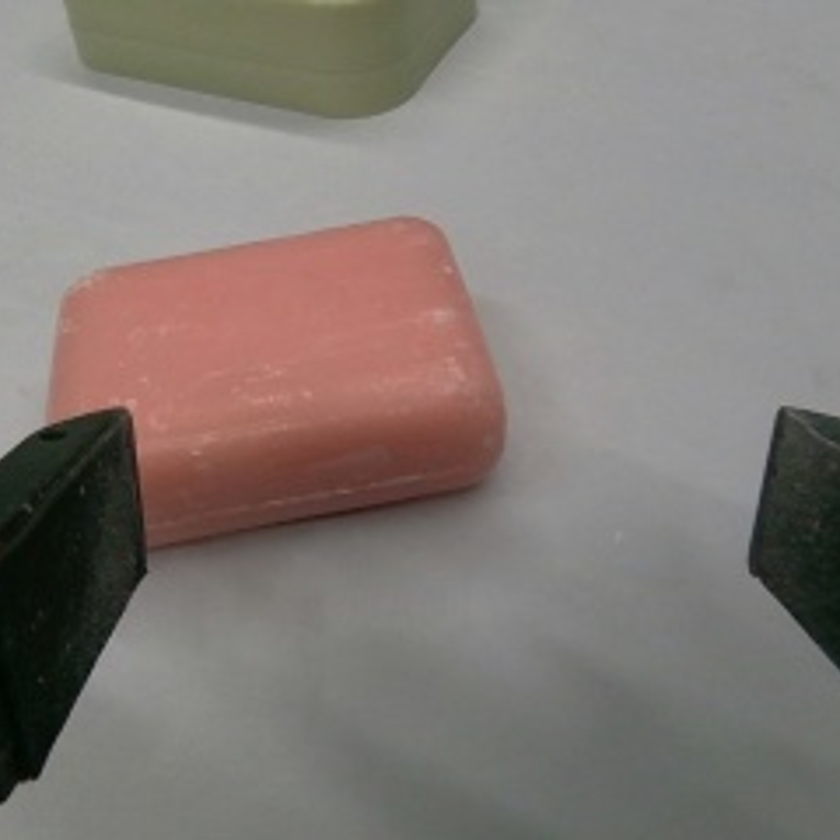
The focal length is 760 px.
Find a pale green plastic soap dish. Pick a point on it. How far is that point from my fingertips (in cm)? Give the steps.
Where the fingertips would meet: pixel (444, 464), depth ≈ 11.2 cm
Pale green plastic soap dish: pixel (320, 57), depth ≈ 21.1 cm
Ahead = object depth − fingertip depth = 21.1 − 11.2 = 9.9 cm
Right of the fingertips ≈ -2.6 cm
Down from the fingertips ≈ -10.7 cm
Total distance = √(ahead² + right² + down²) = √(9.9² + (-2.6)² + (-10.7)²) = 14.8 cm
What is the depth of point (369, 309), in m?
0.137
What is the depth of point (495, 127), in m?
0.214
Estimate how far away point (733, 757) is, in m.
0.114
